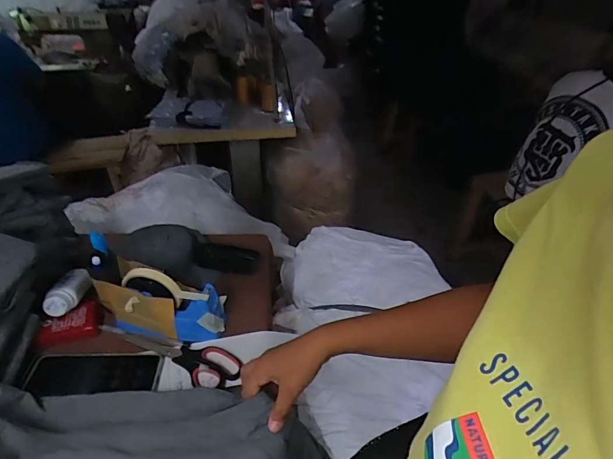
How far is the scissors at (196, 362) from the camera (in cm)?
56.9
